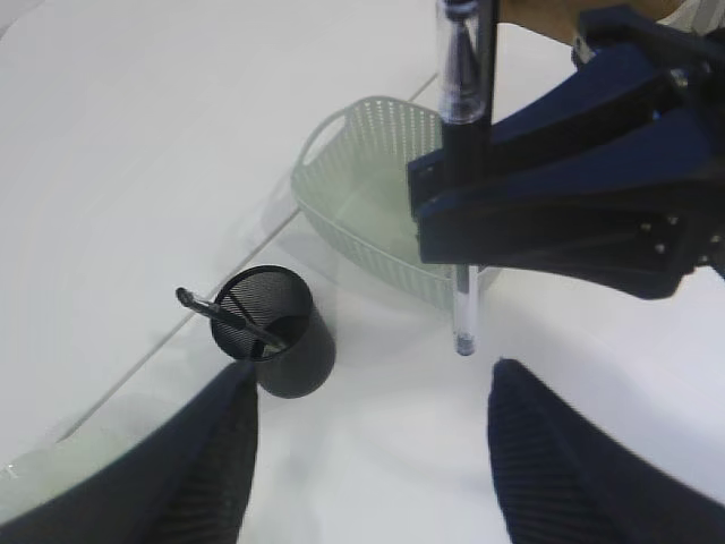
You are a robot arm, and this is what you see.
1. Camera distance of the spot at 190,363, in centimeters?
53.7 cm
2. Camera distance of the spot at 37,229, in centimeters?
64.6 cm
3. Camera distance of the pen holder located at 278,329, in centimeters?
52.9 cm
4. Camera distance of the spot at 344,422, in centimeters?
48.8 cm
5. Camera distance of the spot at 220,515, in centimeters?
9.3 cm
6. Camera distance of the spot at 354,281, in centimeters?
55.9 cm
